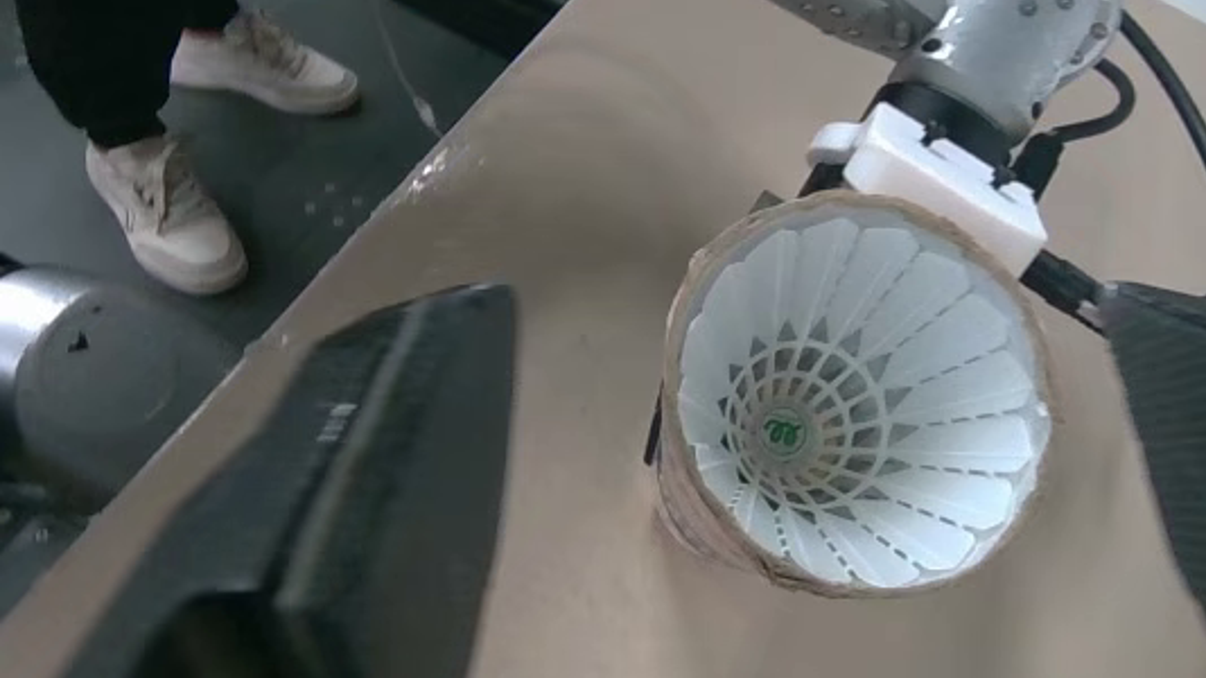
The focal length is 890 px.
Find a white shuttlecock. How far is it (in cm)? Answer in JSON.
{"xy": [861, 383], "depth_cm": 21.7}
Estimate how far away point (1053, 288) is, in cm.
25.3
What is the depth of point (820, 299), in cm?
21.0
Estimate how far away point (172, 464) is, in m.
0.233
